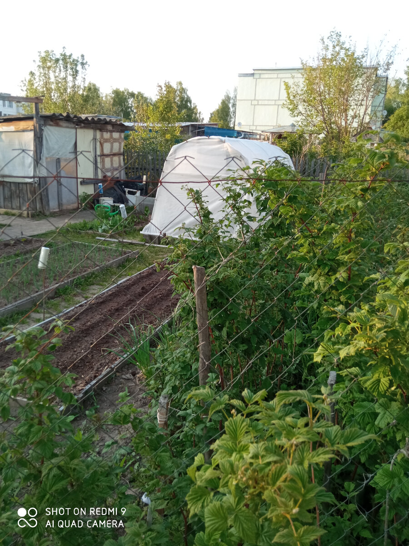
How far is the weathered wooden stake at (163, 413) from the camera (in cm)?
201.2
